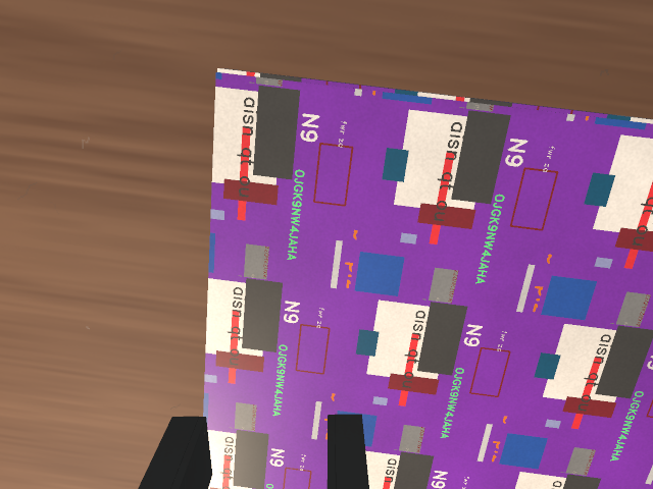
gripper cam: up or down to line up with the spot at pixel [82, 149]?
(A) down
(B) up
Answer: B
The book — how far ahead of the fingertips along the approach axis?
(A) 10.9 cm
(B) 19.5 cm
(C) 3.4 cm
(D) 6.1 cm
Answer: D
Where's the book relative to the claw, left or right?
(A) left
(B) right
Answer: B
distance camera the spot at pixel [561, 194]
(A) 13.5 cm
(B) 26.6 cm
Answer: A
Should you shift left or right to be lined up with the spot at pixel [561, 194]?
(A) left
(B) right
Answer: B
